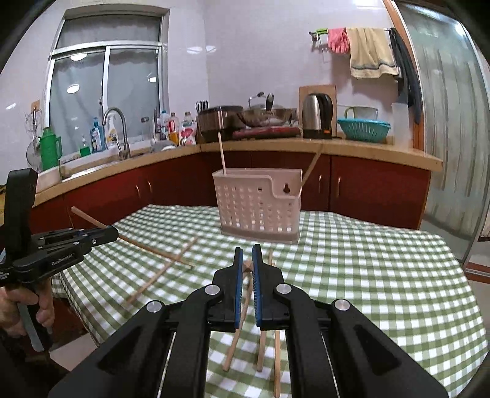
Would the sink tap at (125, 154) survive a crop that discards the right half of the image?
Yes.
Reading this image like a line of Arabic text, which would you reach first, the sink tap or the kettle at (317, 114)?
The kettle.
